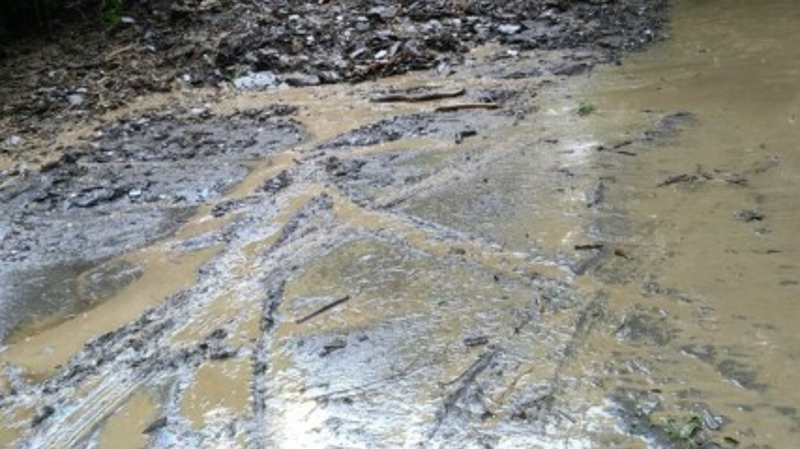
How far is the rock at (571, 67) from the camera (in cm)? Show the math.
Endpoints: (553, 73), (589, 65)
True size: about 35.0 cm
Apparent size = sqrt((589 - 553)^2 + (73 - 65)^2) = 37 px
Focal length: about 770 px
Distance from the camera = focal length * true size / apparent size = 770 * 35.0 / 37 = 728.4 cm
